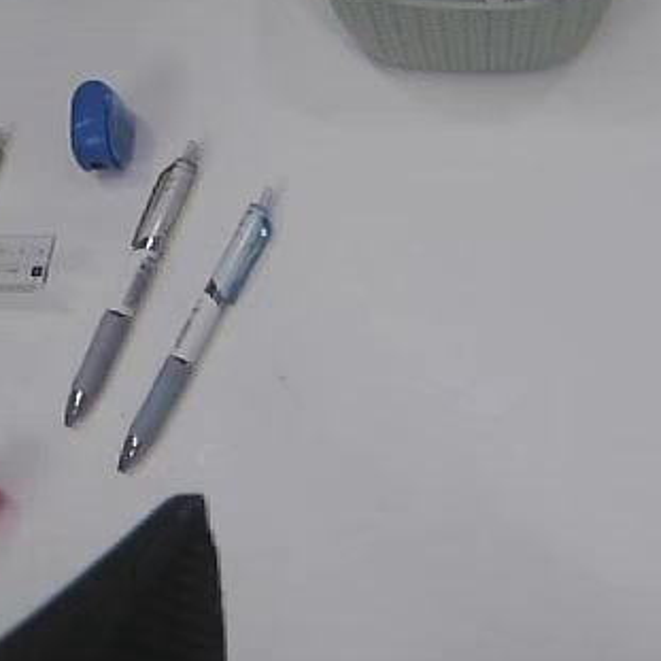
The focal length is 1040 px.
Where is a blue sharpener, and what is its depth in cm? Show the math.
Position in the image: (100, 120)
Opposite edges: (103, 83), (103, 168)
Apparent size = 168 - 83 = 85 px
Actual size ≈ 4.1 cm
Depth = focal length · actual size / apparent size = 1040 · 4.1 / 85 = 50.2 cm
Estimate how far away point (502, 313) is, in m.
0.50
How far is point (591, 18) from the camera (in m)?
0.50
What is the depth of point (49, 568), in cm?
46.3
